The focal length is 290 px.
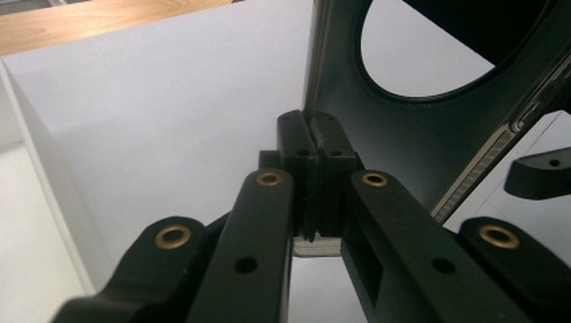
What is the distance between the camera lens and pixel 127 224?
8.44 inches

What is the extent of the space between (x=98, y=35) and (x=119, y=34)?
0.78 inches

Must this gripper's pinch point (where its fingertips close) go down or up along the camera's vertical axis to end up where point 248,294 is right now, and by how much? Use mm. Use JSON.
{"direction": "down", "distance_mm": 27}

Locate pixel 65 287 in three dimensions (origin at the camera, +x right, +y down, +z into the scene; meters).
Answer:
(-0.141, 0.081, 0.186)

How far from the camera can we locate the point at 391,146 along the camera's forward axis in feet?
0.479

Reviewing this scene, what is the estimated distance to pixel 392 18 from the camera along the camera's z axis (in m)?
0.466

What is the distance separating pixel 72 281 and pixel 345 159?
20.3 cm

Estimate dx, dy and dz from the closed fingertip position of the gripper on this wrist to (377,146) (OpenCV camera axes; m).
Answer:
(0.041, -0.003, 0.038)

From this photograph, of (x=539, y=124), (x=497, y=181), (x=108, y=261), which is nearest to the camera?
(x=108, y=261)

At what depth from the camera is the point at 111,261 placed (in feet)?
0.652

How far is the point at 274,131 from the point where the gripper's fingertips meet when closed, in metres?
0.186

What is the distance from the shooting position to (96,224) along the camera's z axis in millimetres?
209

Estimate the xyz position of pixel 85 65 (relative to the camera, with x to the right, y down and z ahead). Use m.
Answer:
(-0.200, -0.096, 0.289)

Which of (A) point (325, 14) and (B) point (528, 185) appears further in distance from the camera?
(B) point (528, 185)

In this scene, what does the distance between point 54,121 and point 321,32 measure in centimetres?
25.8

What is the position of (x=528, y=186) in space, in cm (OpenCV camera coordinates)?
(10.2, 1.0, 12.2)

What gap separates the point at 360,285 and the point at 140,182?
0.684 ft

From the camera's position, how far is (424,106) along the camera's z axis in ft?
0.428

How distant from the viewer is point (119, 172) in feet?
0.771

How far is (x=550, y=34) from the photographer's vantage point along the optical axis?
0.099m

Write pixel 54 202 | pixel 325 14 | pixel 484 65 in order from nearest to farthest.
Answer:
pixel 325 14 < pixel 54 202 < pixel 484 65

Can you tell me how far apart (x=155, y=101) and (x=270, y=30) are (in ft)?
0.608

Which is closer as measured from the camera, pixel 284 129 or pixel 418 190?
pixel 284 129

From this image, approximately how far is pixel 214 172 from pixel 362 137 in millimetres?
150

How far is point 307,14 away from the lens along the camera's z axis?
423 millimetres

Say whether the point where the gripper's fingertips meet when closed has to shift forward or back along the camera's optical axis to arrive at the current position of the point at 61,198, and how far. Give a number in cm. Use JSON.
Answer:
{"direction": "forward", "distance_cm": 2.2}
